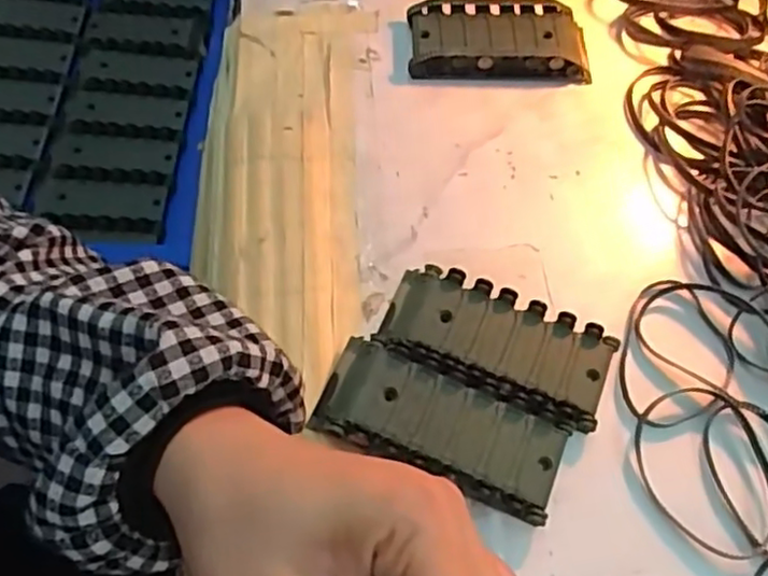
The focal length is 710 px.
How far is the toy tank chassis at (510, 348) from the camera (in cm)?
30.1
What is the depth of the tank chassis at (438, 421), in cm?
28.3
